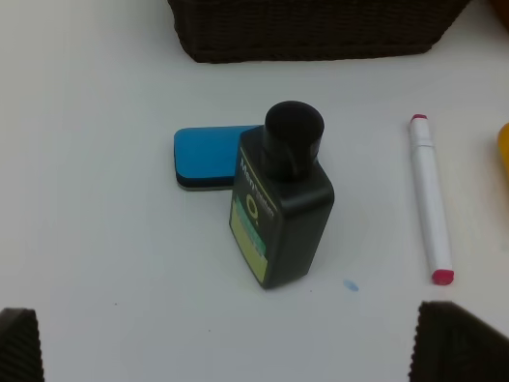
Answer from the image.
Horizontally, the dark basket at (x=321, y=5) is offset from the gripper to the right.
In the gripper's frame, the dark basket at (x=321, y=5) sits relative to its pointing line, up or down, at 0.021 meters up.
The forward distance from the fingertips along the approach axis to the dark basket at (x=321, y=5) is 0.383 meters.
